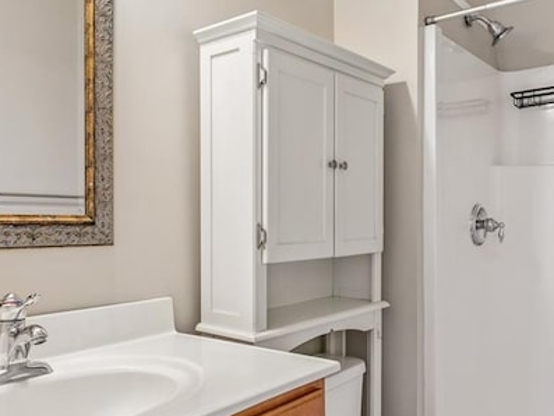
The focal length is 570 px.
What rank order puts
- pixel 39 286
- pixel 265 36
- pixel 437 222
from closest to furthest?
pixel 39 286, pixel 265 36, pixel 437 222

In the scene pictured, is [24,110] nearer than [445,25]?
Yes

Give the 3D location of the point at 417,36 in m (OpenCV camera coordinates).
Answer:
(0.49, -0.59, 2.00)

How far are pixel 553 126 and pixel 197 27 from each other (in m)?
1.76

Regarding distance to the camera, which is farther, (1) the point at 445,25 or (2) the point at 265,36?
(1) the point at 445,25

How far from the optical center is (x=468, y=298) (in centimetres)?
229

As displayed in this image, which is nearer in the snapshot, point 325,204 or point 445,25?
point 325,204

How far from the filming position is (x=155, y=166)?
149cm

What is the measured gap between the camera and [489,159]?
2519mm

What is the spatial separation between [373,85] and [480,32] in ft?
3.01

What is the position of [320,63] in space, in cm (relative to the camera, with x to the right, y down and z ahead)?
(13, -42, 168)

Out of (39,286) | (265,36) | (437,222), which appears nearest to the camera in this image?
(39,286)

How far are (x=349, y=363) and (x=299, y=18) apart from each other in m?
1.20

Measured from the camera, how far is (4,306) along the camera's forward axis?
105cm

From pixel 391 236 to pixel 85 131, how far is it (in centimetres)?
115

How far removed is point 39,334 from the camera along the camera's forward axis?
1.09 meters

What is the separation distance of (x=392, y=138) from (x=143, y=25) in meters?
0.98

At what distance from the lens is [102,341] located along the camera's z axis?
1.32 meters

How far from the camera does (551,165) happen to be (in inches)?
101

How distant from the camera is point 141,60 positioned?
4.82 ft

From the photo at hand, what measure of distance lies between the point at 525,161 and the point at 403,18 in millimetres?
1033

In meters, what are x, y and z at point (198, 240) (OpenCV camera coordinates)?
(-0.22, 0.09, 1.59)

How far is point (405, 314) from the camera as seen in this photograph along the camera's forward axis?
2001 millimetres
